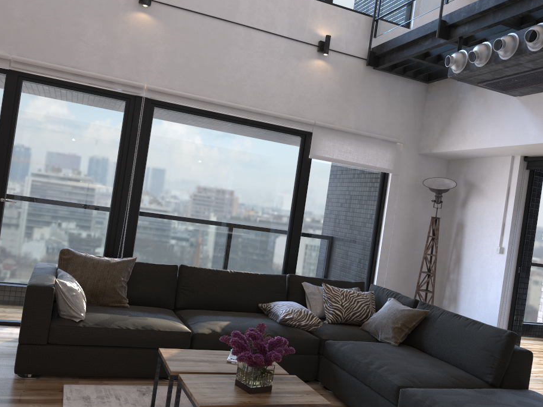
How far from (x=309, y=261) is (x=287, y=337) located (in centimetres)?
154

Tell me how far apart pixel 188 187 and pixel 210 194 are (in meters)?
0.22

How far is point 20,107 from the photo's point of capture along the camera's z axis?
432 cm

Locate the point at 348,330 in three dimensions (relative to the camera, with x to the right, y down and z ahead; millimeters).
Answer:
(608, 1001, 4162)

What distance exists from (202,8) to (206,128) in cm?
106

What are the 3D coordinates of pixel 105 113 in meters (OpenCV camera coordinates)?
(-1.42, -0.77, 4.55)

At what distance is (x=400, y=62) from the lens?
5.25 metres

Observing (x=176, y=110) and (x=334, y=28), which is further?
(x=334, y=28)

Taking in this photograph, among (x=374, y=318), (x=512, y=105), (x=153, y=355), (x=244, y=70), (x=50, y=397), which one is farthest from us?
(x=244, y=70)

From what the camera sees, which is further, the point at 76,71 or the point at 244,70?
the point at 244,70

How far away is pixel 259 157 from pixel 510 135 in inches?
87.0

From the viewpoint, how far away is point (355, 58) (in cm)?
529

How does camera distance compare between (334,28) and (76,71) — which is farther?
(334,28)

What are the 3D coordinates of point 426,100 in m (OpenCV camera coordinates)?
(1.64, -1.09, 5.58)

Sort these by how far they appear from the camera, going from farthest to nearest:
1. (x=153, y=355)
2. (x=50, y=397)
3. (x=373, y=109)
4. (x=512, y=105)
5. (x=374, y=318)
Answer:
1. (x=373, y=109)
2. (x=512, y=105)
3. (x=374, y=318)
4. (x=153, y=355)
5. (x=50, y=397)

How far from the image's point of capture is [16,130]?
4.31 m

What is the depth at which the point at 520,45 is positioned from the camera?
138 inches

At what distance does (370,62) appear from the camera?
5281mm

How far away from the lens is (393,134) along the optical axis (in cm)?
548

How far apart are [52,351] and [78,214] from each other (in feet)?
5.00

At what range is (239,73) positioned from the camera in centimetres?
487

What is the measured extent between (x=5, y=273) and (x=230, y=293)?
1.83m

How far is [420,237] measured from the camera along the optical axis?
5641 millimetres
